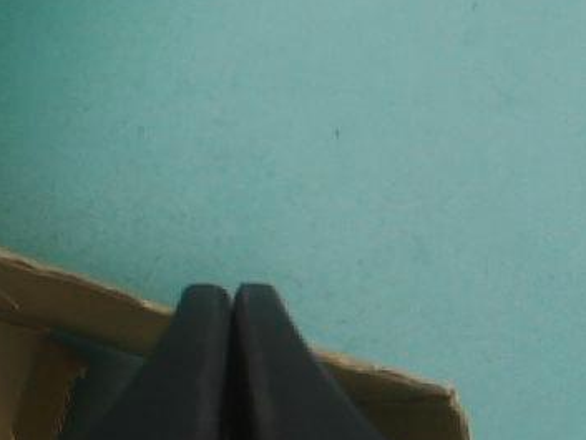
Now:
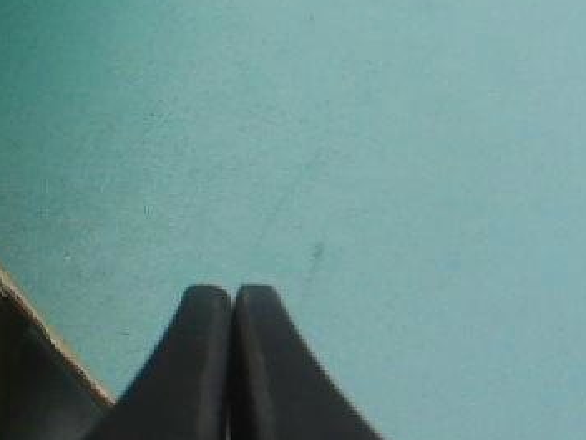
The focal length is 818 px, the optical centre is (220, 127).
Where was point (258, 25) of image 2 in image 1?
[258, 150]
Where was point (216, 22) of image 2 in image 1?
[199, 149]
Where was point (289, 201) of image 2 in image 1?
hidden
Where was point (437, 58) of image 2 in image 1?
[512, 183]
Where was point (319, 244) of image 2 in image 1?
out of view
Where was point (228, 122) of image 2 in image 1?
hidden
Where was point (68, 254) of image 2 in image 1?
out of view
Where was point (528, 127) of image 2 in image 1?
out of view
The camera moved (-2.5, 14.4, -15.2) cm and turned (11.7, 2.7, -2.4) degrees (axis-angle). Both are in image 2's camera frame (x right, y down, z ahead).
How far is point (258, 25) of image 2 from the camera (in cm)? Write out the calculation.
Match in image 1: (258, 150)
Lens distortion: small
Corrected for the turn = (258, 150) rotated by (-11.7, -2.7, 2.4) degrees = (215, 321)
Disparity in y = 321 - 25 = 296 px
Pixels from centre = 321 - 127 = 194 px
Depth = (focal length · move down - pixels from centre · move ahead) / disparity = (818 · 14.4 - 194 · (-15.2)) / 296 = (11779.2 - (-2948.8)) / 296 = 14728 / 296 = 49.8 cm
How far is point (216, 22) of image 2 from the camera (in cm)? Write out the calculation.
Match in image 1: (199, 149)
Lens distortion: small
Corrected for the turn = (199, 149) rotated by (-11.7, -2.7, 2.4) degrees = (155, 318)
Disparity in y = 318 - 22 = 296 px
Pixels from centre = 318 - 127 = 191 px
Depth = (focal length · move down - pixels from centre · move ahead) / disparity = (818 · 14.4 - 191 · (-15.2)) / 296 = (11779.2 - (-2903.2)) / 296 = 14682.4 / 296 = 49.6 cm
